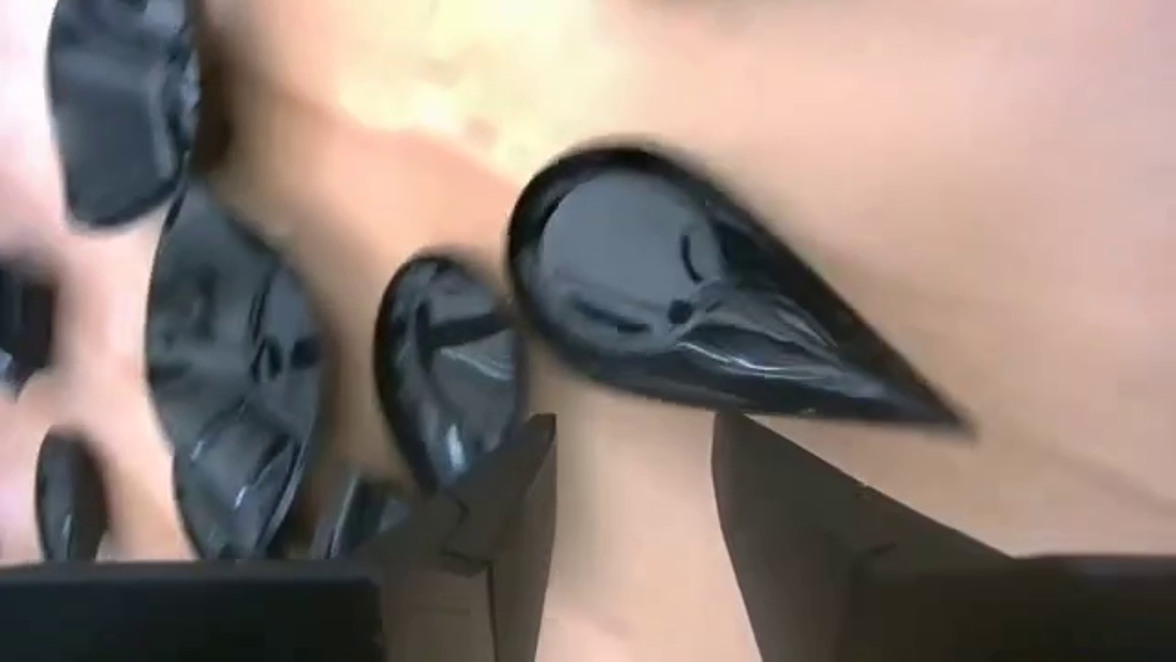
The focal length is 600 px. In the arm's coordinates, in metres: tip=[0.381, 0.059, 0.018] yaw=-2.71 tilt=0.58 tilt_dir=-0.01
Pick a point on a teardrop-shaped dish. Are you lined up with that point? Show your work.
Teardrop-shaped dish: at (708, 302)
Where the gripper would land: (679, 414)
Gap right in the image ≈ 0.006 m
Gap up in the image ≈ 0.023 m
Image right, in the arm's axes = (cos(yaw), sin(yaw)) = (cos(-2.71), sin(-2.71)) = (-0.908, -0.418)
Image up, in the arm's axes = (-sin(yaw), cos(yaw)) = (0.418, -0.908)
Move = gap right × image right + gap up × image up = 0.006 × (-0.908, -0.418) + 0.023 × (0.418, -0.908) = (0.004, -0.023) m
Goal = tip + move = (0.381, 0.059) + (0.004, -0.023) = (0.385, 0.036) m
Length of the move = √(0.004² + (-0.023)²) = 0.023 m
Lined up (within 0.02 m)? 0.023 ≥ 0.02, so no
